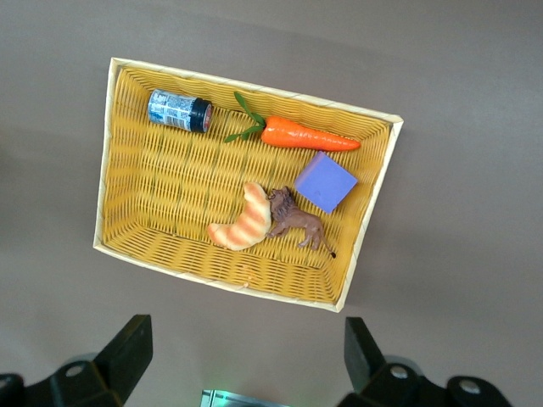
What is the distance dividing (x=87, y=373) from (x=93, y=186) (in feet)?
1.65

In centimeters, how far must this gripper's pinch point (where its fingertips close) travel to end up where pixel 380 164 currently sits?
33.8

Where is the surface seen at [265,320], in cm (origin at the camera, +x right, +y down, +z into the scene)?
(-1.5, 20.2, 57.3)

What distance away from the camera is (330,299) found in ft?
1.60

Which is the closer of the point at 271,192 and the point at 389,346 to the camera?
the point at 271,192

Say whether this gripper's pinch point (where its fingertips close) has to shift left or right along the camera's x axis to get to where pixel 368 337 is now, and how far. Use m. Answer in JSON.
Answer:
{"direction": "right", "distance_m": 0.048}

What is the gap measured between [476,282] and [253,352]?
0.40m

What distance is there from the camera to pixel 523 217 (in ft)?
1.65

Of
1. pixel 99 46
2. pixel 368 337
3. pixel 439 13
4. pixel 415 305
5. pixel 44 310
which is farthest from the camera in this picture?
pixel 44 310

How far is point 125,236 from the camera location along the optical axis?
20.54 inches

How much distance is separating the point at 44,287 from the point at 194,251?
30.2 centimetres

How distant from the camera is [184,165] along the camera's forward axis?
51.8cm

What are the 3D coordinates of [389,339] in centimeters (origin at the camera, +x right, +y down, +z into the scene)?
(20.1, 23.4, 56.5)

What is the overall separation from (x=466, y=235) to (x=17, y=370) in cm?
85.5

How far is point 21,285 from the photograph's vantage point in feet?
1.94

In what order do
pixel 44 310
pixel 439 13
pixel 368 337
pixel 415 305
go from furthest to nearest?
pixel 44 310
pixel 415 305
pixel 439 13
pixel 368 337

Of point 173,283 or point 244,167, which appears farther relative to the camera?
point 173,283

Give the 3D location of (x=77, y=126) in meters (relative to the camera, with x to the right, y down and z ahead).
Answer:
(-0.312, -0.124, 0.517)

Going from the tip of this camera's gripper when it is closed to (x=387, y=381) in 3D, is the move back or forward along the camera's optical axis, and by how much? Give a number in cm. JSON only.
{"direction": "back", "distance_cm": 6.4}

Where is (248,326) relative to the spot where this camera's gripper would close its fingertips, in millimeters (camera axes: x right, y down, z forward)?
(-34, 154, 415)

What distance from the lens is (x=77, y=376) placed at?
10.2 cm

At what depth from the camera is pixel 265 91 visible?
0.42 m

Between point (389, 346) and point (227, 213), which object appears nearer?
point (227, 213)

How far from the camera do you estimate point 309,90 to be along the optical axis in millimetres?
482

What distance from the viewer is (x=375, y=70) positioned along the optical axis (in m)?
0.47

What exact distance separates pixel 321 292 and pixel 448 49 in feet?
1.29

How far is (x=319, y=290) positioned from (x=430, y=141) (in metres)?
0.28
